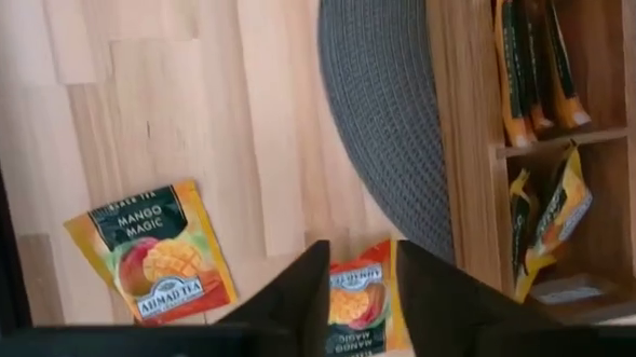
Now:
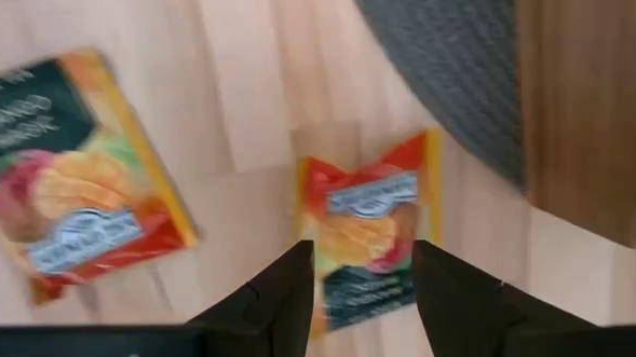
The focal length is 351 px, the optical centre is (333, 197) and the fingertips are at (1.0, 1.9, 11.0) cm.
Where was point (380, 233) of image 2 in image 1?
[359, 302]
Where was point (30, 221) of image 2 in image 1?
[140, 282]
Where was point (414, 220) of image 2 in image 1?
[380, 295]
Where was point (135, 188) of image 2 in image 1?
[203, 263]
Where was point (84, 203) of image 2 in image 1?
[172, 272]
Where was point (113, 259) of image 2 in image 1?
[184, 309]
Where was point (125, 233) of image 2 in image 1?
[193, 293]
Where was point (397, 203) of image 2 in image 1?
[370, 283]
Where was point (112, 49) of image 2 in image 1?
[202, 178]
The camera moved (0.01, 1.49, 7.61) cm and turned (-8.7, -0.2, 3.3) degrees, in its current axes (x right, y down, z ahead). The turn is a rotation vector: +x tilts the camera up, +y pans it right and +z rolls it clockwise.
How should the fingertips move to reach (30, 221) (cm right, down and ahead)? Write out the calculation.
Same point in image 1: (140, 282)
Lens distortion: small
Corrected for the turn = (140, 282) rotated by (8.7, 0.2, -3.3) degrees = (150, 238)
Disparity in x = 150 - 30 = 120 px
Pixels from centre = 150 - 333 = -183 px
Depth = (focal length * move right - pixels from centre * move ahead) / disparity = (351 * 0.01 - (-183) * 7.61) / 120 = (3.51 - (-1392.63)) / 120 = 1396.14 / 120 = 11.6 cm
Right of the camera ≈ -10.2 cm
Down from the camera ≈ 0.8 cm
From the fingertips = (right, down, depth) - fingertips = (-10.2, 0.8, 11.6) - (1.0, 1.9, 11.0) = (-11.2, -1.1, 0.6) cm
If I closed now, would that point be between the fingertips? no
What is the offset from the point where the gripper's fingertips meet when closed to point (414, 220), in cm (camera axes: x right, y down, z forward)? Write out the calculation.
Same point in image 1: (380, 295)
Lens distortion: small
Corrected for the turn = (380, 295) rotated by (8.7, 0.2, -3.3) degrees = (384, 237)
Disparity in x = 384 - 414 = -30 px
Pixels from centre = 384 - 333 = 51 px
Depth = (focal length * move right - pixels from centre * move ahead) / disparity = (351 * 0.01 - 51 * 7.61) / (-30) = (3.51 - 388.11) / (-30) = -384.6 / (-30) = 12.8 cm
Right of the camera = (x - centre x) * depth / focal length = (414 - 333) * 12.8 / 351 = 3.0 cm
Down from the camera = (y - centre y) * depth / focal length = (220 - 197) * 12.8 / 351 = 0.8 cm
From the fingertips = (right, down, depth) - fingertips = (3.0, 0.8, 12.8) - (1.0, 1.9, 11.0) = (2.0, -1.1, 1.8) cm
If I closed now, would that point be between the fingertips? no
